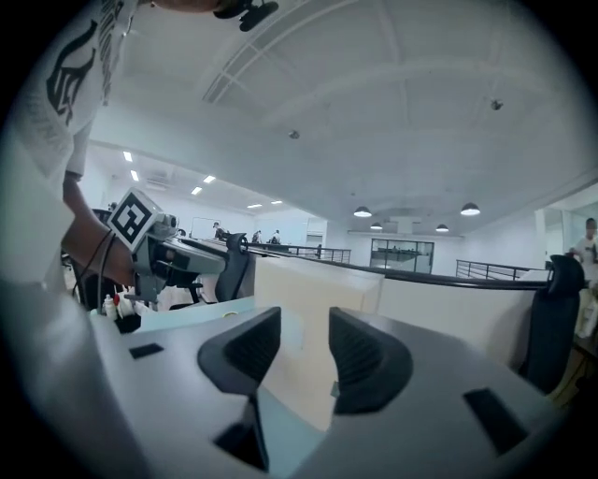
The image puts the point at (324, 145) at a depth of 9.8 ft.
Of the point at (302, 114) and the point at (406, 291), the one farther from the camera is the point at (302, 114).
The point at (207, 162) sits 6.7 ft from the camera.
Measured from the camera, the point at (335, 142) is 9.4 ft away.
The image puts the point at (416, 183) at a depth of 12.1 ft.
